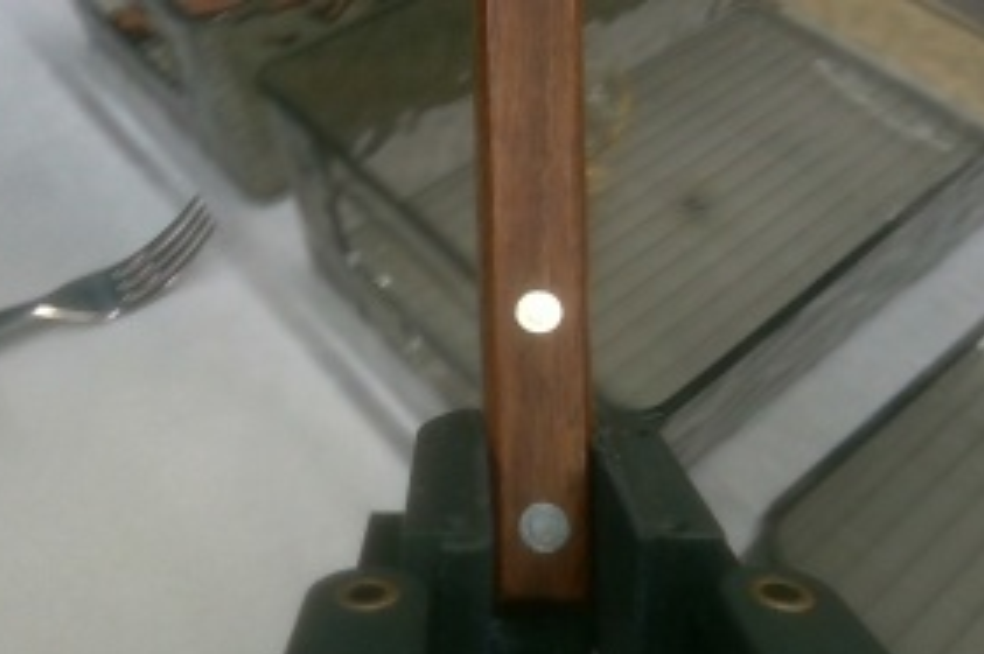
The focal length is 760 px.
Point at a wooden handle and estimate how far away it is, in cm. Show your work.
Position in the image: (551, 169)
Opposite edges: (485, 302), (586, 300)
Size in pixels = sqrt((586 - 485)^2 + (302 - 300)^2) = 101 px
True size: about 1.2 cm
Depth = focal length * true size / size in pixels = 760 * 1.2 / 101 = 9.0 cm
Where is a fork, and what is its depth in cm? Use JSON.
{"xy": [124, 288], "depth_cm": 27.0}
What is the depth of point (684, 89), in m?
0.324
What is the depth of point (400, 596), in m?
0.068
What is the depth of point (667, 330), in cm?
26.2
